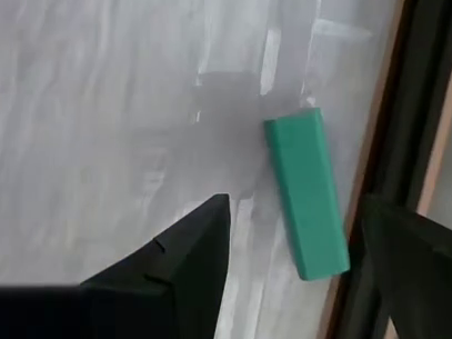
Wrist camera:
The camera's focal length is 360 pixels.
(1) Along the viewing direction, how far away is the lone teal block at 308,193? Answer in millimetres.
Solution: 166 millimetres
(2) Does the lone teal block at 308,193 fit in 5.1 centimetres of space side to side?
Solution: yes
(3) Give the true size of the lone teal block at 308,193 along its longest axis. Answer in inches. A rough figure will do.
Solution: 3 inches
